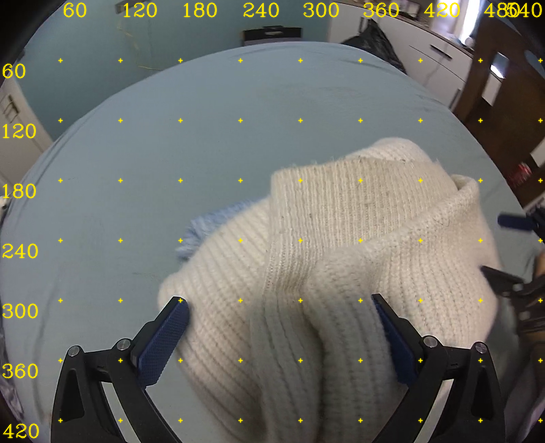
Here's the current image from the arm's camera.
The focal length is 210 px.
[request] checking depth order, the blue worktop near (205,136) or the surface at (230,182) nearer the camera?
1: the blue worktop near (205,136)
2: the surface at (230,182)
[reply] 2
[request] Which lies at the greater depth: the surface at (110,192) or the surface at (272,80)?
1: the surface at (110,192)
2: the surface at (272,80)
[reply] 2
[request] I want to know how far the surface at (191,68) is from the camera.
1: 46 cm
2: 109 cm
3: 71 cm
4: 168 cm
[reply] 1
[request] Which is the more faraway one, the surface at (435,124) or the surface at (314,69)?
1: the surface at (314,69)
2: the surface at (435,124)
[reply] 1
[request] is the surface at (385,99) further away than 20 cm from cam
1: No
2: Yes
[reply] 2
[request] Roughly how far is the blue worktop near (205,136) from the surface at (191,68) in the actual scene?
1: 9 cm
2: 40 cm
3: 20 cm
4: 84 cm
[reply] 2
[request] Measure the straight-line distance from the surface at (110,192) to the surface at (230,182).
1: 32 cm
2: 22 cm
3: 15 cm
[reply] 2
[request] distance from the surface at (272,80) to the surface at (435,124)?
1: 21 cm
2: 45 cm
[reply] 2
